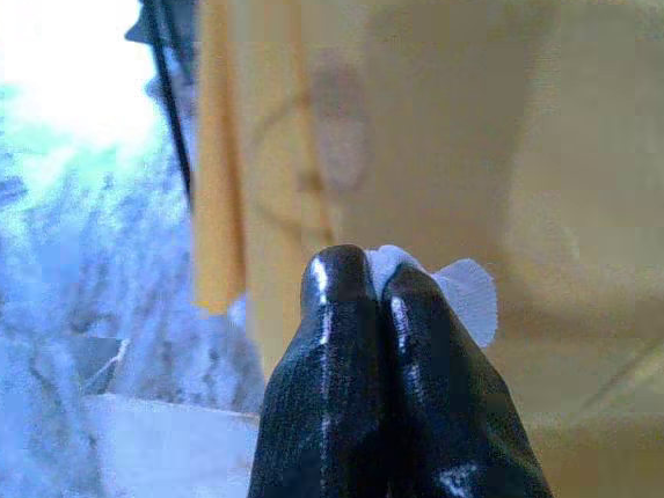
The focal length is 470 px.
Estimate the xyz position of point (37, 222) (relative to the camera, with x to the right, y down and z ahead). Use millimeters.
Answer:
(-604, -53, 959)

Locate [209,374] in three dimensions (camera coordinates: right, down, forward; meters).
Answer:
(-0.209, 0.214, 0.796)

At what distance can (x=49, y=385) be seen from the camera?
2.535ft

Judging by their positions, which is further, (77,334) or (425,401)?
(77,334)

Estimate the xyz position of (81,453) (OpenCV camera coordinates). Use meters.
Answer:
(-0.379, 0.310, 0.711)

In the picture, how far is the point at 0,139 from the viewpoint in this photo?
1.095 m

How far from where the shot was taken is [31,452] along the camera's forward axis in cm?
70.8

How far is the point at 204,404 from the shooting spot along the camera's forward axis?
0.765m

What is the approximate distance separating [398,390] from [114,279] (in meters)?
0.934

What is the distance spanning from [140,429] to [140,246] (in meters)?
0.365

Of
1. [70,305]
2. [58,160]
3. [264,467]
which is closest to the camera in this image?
[264,467]

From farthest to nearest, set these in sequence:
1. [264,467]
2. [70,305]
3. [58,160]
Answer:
[58,160] → [70,305] → [264,467]

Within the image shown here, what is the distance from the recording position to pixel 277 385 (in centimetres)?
6.6

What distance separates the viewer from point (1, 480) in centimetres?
68.2

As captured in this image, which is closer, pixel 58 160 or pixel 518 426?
pixel 518 426

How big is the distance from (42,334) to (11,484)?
24.5 cm

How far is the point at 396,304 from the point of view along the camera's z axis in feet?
0.238

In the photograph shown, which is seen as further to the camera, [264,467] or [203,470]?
[203,470]

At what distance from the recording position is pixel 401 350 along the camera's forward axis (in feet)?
0.217

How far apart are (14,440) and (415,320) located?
863mm

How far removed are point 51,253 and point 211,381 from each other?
43.0 centimetres

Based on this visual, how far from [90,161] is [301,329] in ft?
3.802

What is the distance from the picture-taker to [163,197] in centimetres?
101.9
